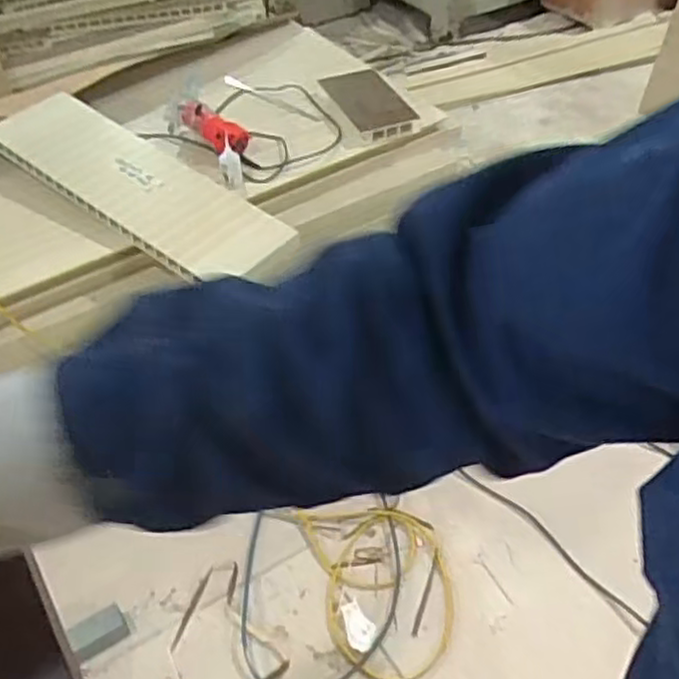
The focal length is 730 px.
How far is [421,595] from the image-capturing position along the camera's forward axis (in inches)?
53.23

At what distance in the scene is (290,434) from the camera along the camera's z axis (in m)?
0.30

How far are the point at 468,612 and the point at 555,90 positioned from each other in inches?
81.43

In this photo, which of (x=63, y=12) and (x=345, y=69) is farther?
(x=63, y=12)

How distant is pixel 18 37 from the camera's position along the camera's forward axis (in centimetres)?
223.1

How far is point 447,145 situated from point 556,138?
2.158 feet

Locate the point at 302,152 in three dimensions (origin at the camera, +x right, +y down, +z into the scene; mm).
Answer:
(-88, -442, 1731)

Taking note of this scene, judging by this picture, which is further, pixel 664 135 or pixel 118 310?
pixel 118 310

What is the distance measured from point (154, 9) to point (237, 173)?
3.529 ft

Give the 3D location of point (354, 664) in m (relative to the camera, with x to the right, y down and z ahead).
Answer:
(0.027, 0.579, 1.275)

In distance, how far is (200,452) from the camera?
0.30 metres

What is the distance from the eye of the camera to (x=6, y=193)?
5.345 ft

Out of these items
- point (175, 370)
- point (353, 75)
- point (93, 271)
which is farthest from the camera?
point (353, 75)

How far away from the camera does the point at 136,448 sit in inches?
11.60

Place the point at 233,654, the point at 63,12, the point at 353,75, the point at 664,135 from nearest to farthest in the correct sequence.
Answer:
the point at 664,135
the point at 233,654
the point at 353,75
the point at 63,12

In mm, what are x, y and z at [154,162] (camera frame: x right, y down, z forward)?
(-405, -387, 1602)

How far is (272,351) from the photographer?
0.983ft

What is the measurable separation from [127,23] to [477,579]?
195.8 cm

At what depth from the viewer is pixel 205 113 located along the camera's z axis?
5.515 ft

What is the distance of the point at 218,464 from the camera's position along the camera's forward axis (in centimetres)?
30.7

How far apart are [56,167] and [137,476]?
142.7 centimetres

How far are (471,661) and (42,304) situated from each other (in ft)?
3.45

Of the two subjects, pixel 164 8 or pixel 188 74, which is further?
pixel 164 8
